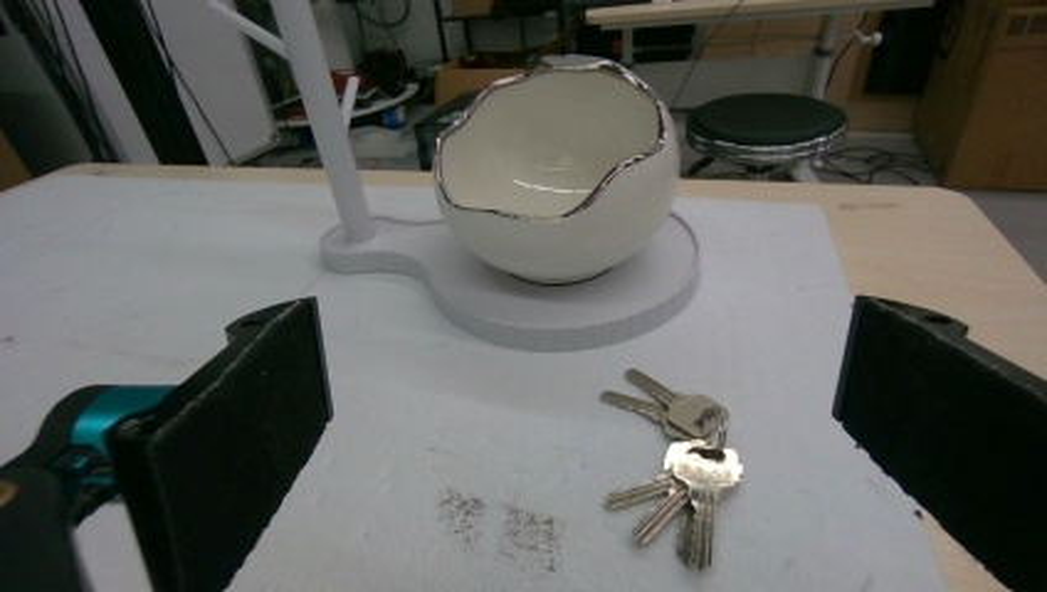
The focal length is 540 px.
Does the white egg-shaped bowl surpass 0.057 m in width? Write 1 for yes and 0 for no.
Answer: 1
Please report the distance between the lens and the white stand. Measure in metres.
Answer: Roughly 0.287 m
Need depth of the white egg-shaped bowl from the camera. Measure in metres.
Answer: Roughly 0.343 m
